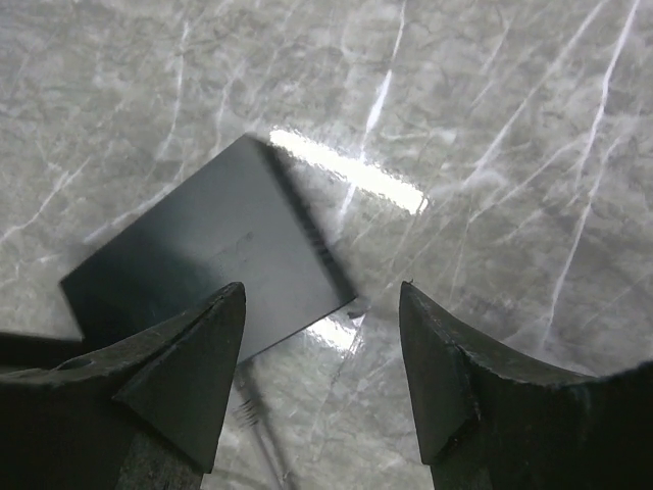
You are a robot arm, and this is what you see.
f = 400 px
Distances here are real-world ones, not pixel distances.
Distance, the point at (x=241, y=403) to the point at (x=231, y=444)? 1.1 inches
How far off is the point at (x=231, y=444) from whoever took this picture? 9.5 inches
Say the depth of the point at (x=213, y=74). 9.3 inches
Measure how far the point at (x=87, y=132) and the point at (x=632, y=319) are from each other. 13.0 inches
